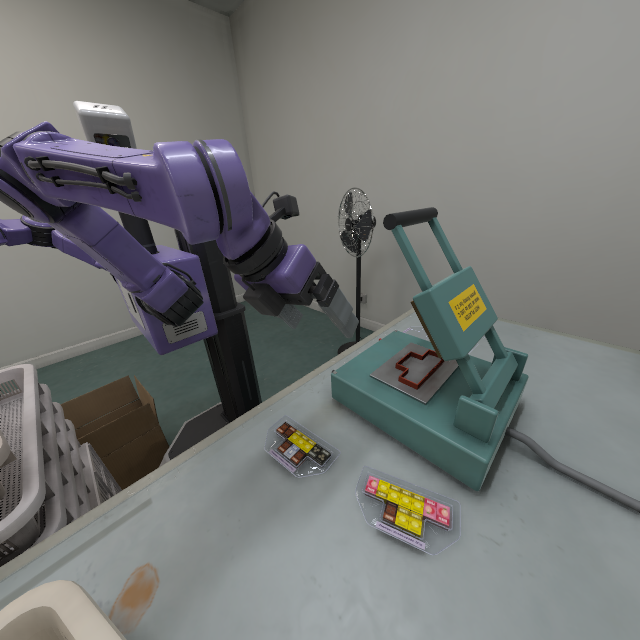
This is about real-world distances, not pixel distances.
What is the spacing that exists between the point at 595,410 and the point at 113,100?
3260 mm

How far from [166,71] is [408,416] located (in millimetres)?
3226

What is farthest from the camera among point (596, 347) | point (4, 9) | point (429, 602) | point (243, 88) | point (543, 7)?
point (243, 88)

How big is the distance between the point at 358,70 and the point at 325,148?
51.9 centimetres

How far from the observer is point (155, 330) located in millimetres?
668

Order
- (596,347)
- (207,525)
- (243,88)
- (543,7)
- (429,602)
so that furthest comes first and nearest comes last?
1. (243,88)
2. (543,7)
3. (596,347)
4. (207,525)
5. (429,602)

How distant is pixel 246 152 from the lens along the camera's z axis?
2.838 meters

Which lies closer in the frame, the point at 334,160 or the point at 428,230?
the point at 428,230

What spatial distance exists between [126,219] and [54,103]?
2.197 m

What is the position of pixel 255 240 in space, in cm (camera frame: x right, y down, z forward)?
(-6.1, -7.5, 24.5)

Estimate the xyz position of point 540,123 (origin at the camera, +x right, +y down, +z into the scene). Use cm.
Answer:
(104.6, -93.2, 122.6)

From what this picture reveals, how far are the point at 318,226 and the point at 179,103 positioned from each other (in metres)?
1.634

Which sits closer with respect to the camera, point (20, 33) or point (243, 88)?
point (20, 33)

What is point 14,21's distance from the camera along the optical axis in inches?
64.27

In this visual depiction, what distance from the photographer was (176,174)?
188mm

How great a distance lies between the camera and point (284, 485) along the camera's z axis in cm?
41.5

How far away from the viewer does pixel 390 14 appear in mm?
1502

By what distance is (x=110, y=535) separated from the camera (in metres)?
0.365

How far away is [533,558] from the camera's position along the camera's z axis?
31.8 cm

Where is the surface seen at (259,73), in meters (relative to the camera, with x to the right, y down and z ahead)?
(-0.553, -2.253, 2.360)

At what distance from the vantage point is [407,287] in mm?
2021

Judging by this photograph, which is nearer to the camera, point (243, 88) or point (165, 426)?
point (165, 426)

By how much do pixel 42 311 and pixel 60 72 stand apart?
1738 millimetres
